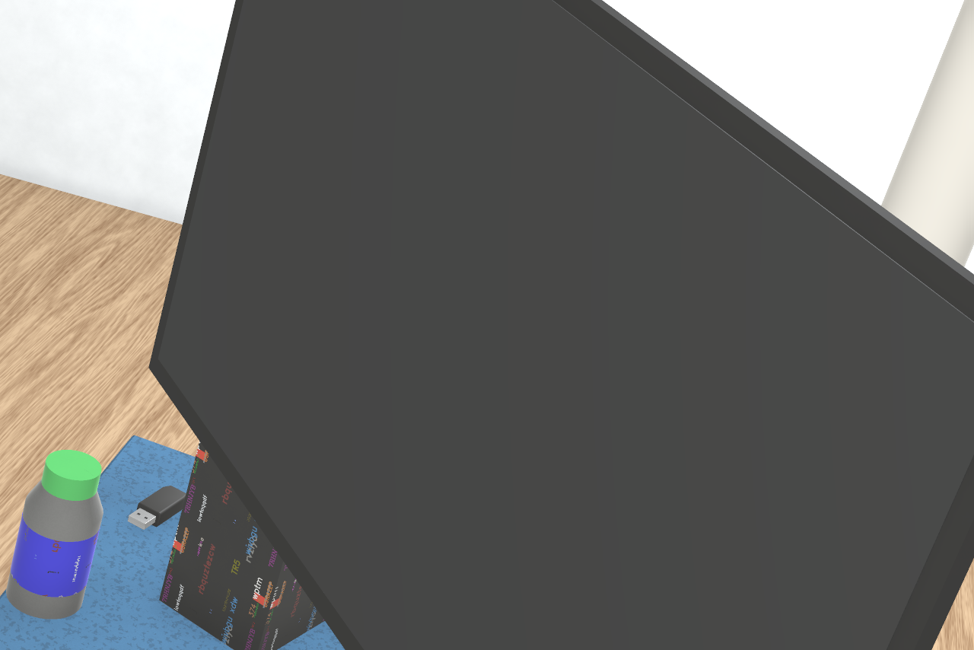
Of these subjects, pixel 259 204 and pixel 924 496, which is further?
pixel 259 204

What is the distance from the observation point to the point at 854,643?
63.1 centimetres

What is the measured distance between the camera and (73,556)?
42.66 inches

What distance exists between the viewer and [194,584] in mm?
1123

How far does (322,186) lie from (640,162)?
0.235 metres

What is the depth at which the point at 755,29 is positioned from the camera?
3.479 meters

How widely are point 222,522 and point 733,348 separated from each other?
0.490 m

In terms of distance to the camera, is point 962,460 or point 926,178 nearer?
point 962,460

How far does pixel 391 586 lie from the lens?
867 millimetres

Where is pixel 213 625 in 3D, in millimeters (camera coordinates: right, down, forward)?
(-153, 168, 1123)

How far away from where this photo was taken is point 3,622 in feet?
3.560

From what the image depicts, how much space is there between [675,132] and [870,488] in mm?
152

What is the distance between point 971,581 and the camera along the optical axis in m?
3.316

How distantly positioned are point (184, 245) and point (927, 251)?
1.711 ft

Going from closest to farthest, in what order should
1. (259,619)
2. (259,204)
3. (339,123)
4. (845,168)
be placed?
1. (339,123)
2. (259,204)
3. (259,619)
4. (845,168)

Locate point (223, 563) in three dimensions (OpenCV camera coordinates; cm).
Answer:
(-14.5, 13.2, 110.8)

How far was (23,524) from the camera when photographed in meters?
1.084
